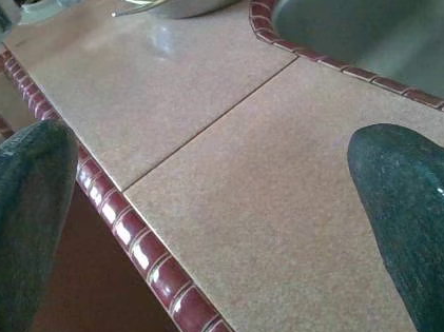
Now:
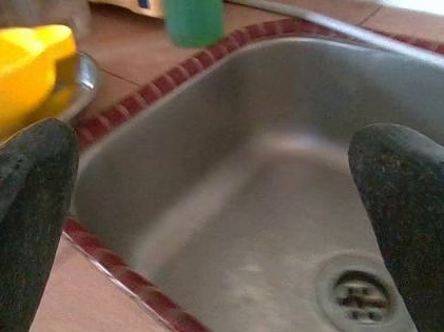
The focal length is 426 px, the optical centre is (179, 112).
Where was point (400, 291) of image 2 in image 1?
on the gripper
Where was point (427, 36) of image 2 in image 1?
out of view
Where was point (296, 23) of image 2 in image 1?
out of view
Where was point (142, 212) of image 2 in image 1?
hidden
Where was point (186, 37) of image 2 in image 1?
out of view
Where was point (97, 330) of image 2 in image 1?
[336, 102]
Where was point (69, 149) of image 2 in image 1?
on the gripper
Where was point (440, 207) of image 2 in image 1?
on the gripper
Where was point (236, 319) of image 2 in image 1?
hidden
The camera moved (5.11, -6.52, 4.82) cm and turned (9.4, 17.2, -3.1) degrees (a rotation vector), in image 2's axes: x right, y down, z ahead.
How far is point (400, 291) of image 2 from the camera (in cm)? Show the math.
In image 1: it moves with the camera, so can't triangulate
Depth by eye ≈ 8.1 cm
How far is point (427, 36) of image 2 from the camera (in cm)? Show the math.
In image 1: out of view, so can't triangulate
Depth by eye ≈ 40.0 cm
